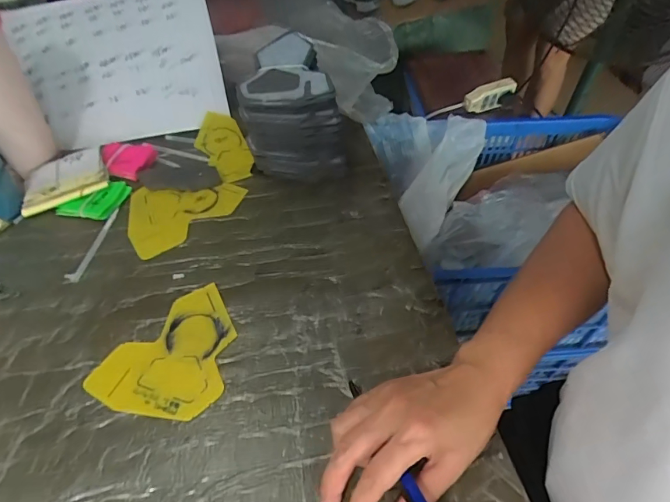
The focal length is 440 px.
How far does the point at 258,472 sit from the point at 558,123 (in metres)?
0.942

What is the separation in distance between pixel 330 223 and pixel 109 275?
0.762ft

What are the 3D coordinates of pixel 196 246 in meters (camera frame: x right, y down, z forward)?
(-0.147, -0.005, 0.468)

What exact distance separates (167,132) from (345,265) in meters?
0.320

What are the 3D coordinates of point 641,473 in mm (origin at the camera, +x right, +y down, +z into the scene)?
(155, 113, 224)

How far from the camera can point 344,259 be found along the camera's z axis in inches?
17.98

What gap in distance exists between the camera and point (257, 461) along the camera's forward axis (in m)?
0.333

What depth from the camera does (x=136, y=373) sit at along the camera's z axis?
37.4cm

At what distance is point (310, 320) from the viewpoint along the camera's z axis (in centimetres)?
41.0

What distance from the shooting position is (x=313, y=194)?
1.696 ft

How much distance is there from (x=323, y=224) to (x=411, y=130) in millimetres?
502

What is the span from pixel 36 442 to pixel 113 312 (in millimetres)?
119

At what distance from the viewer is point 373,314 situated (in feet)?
1.360

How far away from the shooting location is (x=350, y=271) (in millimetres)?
446

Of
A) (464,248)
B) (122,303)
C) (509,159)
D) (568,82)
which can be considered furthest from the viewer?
(568,82)

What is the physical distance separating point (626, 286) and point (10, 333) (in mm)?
498

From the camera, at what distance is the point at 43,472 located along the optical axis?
32.4 cm

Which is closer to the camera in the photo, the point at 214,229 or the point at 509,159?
the point at 214,229

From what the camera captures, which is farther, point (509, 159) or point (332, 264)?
point (509, 159)

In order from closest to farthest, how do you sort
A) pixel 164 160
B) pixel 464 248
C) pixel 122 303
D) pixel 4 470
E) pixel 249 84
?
pixel 4 470, pixel 122 303, pixel 249 84, pixel 164 160, pixel 464 248

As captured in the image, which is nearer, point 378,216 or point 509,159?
point 378,216

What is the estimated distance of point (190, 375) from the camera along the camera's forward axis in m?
0.374

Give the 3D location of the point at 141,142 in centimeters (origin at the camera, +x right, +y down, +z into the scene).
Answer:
(-24.6, -13.9, 56.5)
